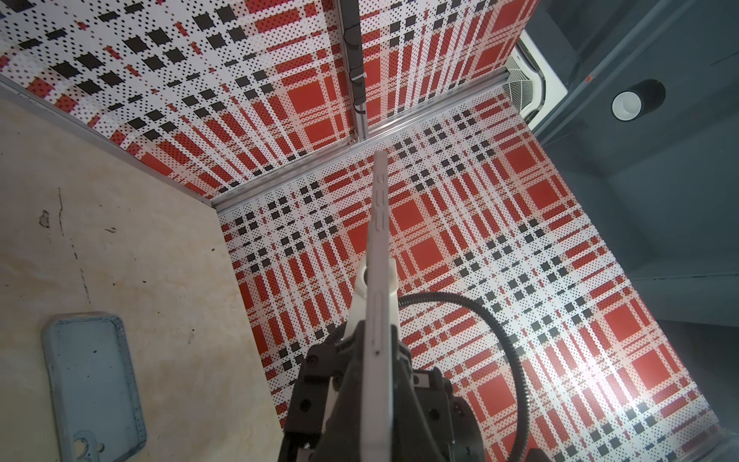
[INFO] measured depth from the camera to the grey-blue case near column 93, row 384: 27.3 centimeters.
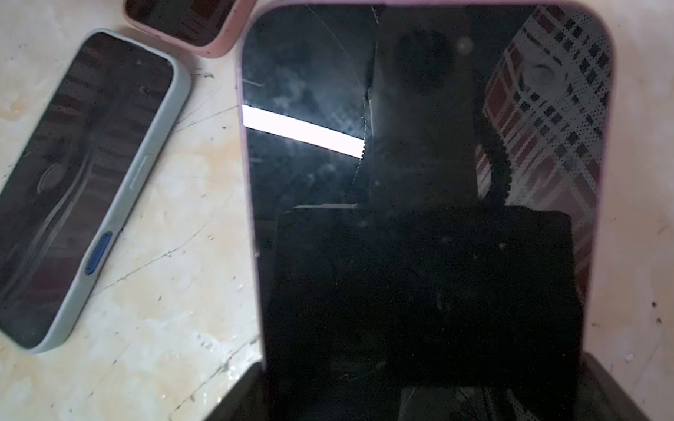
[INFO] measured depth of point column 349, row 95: 7.4 centimeters.
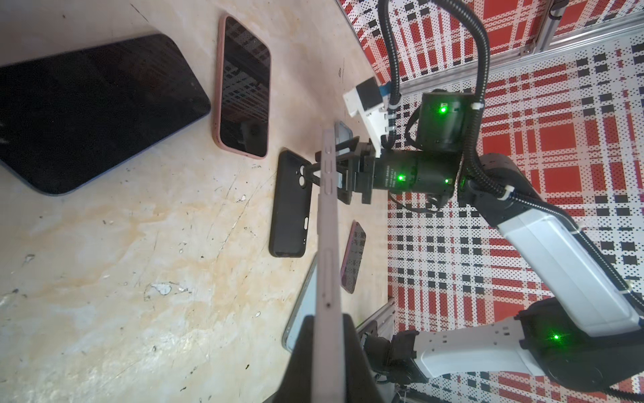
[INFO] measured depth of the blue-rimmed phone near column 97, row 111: 16.6 centimeters.
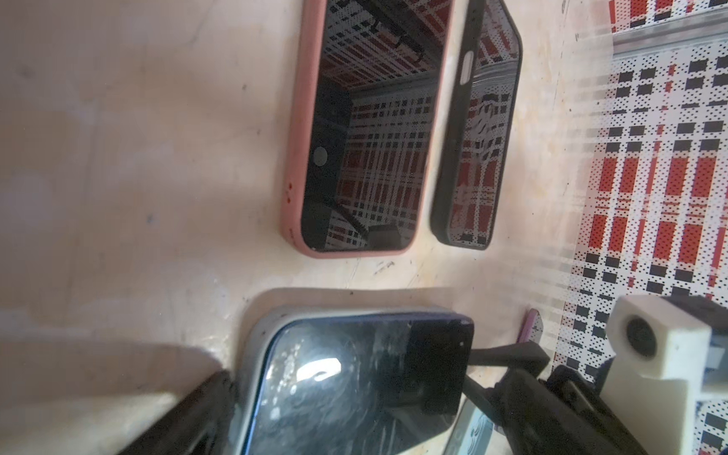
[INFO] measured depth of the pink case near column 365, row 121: 11.1 centimeters.
